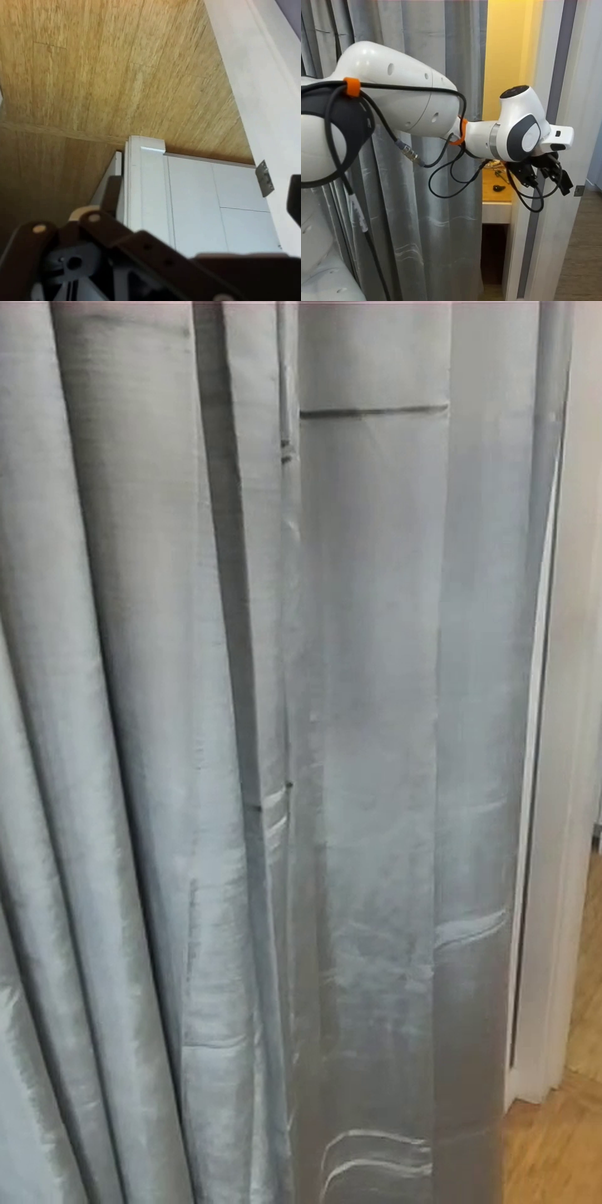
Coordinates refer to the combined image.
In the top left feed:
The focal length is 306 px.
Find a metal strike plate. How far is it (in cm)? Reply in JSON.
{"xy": [264, 179], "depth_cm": 49.9}
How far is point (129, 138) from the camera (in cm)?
202.1
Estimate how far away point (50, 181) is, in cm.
244.9
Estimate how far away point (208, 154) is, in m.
2.20
